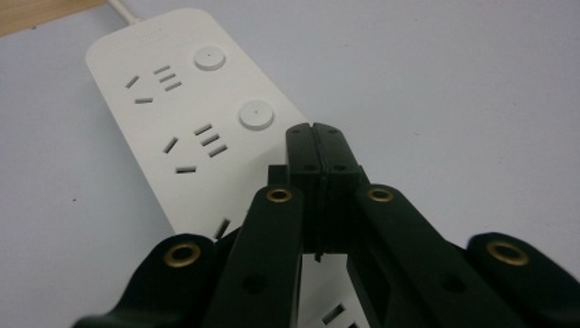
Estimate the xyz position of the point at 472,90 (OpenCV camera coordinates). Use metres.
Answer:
(0.115, -0.045, 0.184)

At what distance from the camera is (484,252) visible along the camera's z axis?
2.35 inches

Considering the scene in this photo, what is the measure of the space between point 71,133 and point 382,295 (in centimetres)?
17.6

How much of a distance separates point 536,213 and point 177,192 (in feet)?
0.543

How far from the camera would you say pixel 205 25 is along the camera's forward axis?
0.161 metres

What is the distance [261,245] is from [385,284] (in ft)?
0.093

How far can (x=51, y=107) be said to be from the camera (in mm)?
170

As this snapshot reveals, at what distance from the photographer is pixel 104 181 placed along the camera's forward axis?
14.6cm

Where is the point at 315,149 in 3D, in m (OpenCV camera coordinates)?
(0.008, -0.004, 0.095)

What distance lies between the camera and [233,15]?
0.220 metres

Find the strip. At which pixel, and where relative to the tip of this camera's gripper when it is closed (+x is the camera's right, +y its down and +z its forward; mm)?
[178,110], offset (-59, -30, 17)

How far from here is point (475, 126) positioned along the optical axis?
0.555 feet

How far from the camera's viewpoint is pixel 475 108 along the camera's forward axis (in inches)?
6.93

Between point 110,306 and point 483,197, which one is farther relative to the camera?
point 483,197

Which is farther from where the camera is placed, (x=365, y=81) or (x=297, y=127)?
(x=365, y=81)

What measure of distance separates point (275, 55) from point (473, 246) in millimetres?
170

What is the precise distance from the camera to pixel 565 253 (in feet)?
0.435

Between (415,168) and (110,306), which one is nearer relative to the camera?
(110,306)
